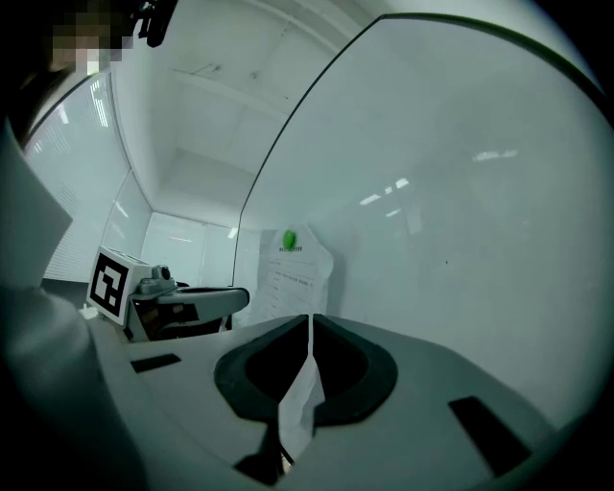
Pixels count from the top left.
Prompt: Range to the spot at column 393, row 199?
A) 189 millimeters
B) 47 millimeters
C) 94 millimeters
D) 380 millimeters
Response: C) 94 millimeters

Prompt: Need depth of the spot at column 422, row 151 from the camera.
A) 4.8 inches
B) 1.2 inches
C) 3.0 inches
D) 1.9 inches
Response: C) 3.0 inches

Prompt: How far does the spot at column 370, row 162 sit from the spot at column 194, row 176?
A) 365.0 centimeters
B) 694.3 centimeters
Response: A) 365.0 centimeters

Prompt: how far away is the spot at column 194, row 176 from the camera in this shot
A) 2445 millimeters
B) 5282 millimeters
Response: A) 2445 millimeters

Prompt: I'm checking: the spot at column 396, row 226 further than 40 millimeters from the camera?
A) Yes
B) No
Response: A) Yes

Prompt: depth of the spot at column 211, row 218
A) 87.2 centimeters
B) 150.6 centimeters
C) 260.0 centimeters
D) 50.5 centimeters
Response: C) 260.0 centimeters

